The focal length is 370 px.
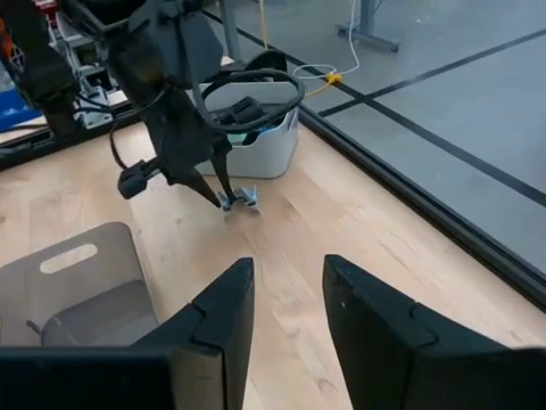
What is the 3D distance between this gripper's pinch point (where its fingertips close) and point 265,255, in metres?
0.309

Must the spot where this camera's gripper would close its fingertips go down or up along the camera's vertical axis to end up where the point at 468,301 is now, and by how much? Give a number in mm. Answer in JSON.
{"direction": "down", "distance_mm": 69}

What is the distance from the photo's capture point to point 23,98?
1.931 ft

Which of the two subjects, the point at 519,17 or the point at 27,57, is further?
the point at 519,17

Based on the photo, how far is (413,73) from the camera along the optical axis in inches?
101.31

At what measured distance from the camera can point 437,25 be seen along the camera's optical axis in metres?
3.159

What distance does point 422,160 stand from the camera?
6.105 feet

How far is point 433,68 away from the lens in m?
2.594

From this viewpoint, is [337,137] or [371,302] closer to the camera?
[371,302]

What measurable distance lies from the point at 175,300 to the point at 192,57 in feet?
0.788

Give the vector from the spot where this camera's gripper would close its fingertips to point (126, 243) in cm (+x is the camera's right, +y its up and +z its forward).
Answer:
(-15.4, -2.0, 26.0)

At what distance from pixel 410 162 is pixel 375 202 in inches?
59.53

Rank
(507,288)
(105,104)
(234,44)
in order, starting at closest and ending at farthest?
(507,288)
(105,104)
(234,44)

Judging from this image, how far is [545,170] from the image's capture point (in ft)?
5.599

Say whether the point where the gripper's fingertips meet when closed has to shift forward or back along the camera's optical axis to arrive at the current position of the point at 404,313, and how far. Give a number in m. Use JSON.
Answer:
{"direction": "back", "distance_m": 0.039}

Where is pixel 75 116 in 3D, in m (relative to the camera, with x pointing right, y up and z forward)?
(-0.367, 0.164, 0.662)

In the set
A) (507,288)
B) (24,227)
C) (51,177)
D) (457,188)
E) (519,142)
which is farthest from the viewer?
(519,142)

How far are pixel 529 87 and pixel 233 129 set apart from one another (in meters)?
2.511

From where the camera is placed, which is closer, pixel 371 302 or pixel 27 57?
pixel 371 302

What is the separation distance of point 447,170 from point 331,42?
1885mm

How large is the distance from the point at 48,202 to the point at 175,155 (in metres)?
0.313

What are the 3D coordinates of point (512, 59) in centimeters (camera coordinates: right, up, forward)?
(159.2, 96.7, 254.2)

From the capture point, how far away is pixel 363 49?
298.9cm

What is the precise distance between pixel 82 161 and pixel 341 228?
46.2cm

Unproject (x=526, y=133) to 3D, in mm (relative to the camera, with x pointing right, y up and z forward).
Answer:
(1273, 358, 1925)

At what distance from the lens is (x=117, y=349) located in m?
0.035

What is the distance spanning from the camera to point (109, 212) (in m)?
0.507
